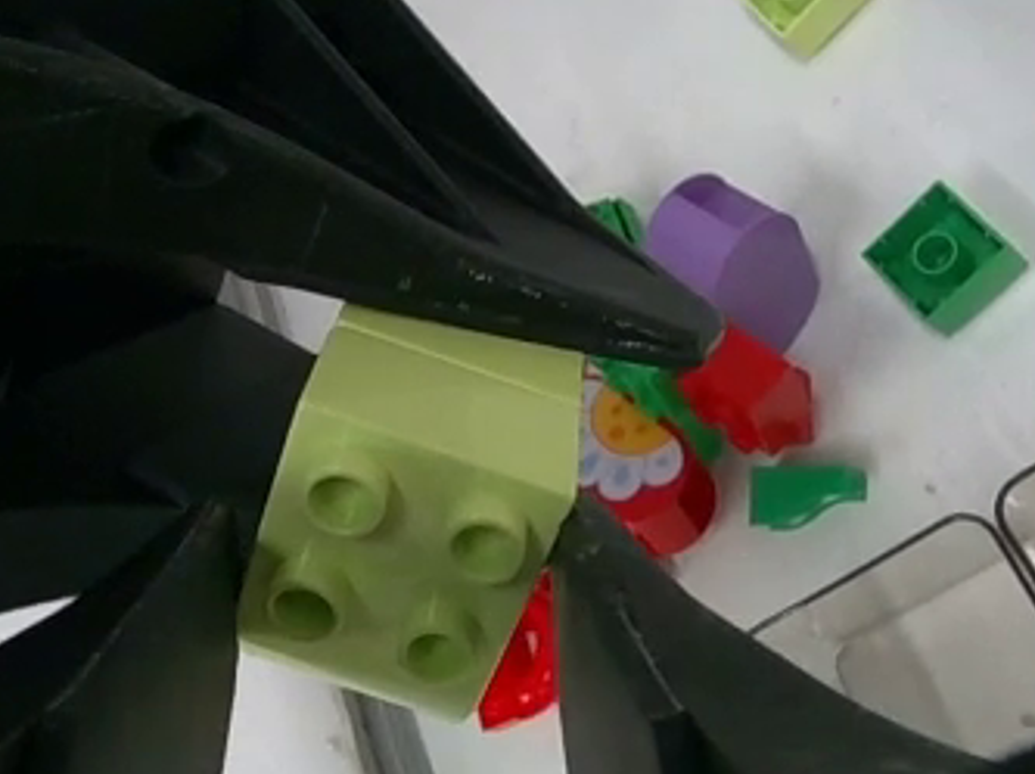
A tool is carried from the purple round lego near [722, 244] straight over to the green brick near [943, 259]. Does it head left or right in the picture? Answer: Right.
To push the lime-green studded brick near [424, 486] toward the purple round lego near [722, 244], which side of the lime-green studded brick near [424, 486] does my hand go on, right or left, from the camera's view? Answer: Left.
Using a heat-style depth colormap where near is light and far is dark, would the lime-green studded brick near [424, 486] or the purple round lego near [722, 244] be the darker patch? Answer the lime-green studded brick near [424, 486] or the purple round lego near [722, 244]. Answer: The purple round lego.
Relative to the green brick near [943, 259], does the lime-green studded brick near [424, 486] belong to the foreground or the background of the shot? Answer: The foreground.
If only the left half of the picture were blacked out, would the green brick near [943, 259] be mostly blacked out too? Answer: No.
